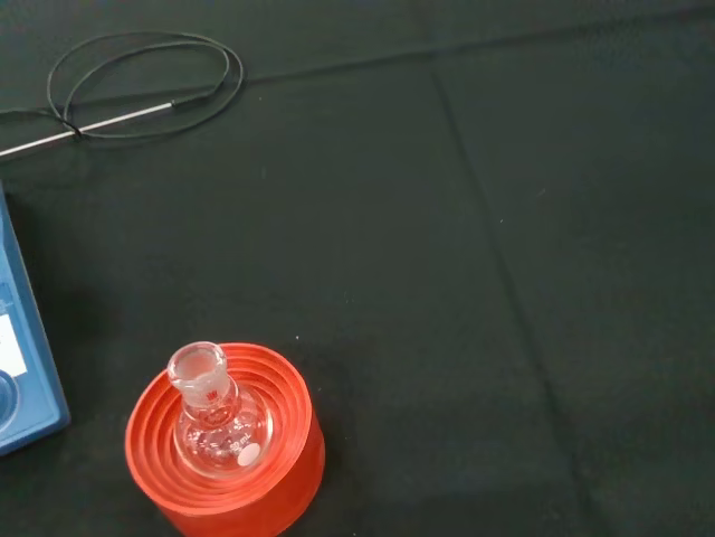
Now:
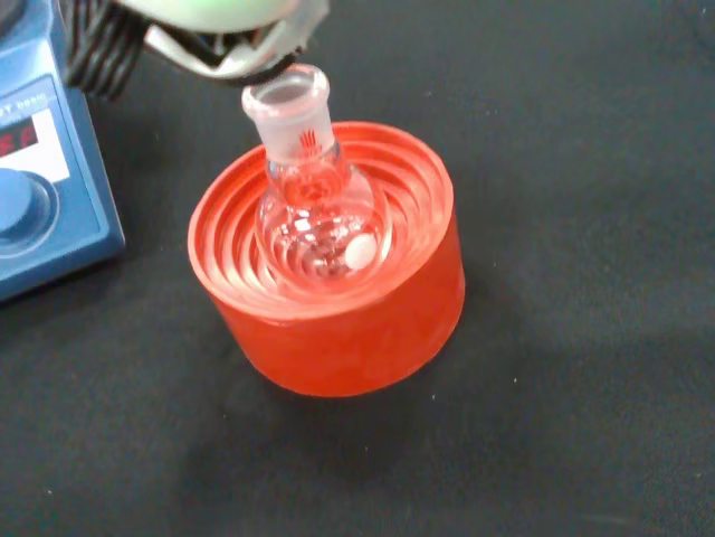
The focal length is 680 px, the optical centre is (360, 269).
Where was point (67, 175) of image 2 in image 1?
[24, 370]
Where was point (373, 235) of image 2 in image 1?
[258, 443]
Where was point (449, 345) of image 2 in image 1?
[313, 505]
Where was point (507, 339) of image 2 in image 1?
[352, 500]
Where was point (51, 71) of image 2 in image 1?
[8, 278]
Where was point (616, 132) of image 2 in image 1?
[434, 326]
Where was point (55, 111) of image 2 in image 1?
[12, 316]
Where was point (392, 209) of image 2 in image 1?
[271, 408]
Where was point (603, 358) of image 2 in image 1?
[413, 514]
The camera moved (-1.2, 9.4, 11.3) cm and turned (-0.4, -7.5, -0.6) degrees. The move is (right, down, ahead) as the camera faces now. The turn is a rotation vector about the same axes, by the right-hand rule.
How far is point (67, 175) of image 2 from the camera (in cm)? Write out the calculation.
Same point in image 1: (24, 370)
Lens distortion: small
Corrected for the turn = (24, 370) rotated by (0.4, 7.5, 0.6) degrees = (128, 357)
Shift in y = 357 - 175 = 182 px
Pixels from centre = 357 - 269 = 88 px
Depth = (focal length * move down - pixels from centre * move ahead) / shift = (680 * 9.4 - 88 * 11.3) / 182 = (6392 - 994.4) / 182 = 5397.6 / 182 = 29.7 cm
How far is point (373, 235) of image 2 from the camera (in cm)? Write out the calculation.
Same point in image 1: (258, 443)
Lens distortion: small
Corrected for the turn = (258, 443) rotated by (0.4, 7.5, 0.6) degrees = (346, 435)
Shift in y = 435 - 235 = 200 px
Pixels from centre = 435 - 269 = 166 px
Depth = (focal length * move down - pixels from centre * move ahead) / shift = (680 * 9.4 - 166 * 11.3) / 200 = (6392 - 1875.8) / 200 = 4516.2 / 200 = 22.6 cm
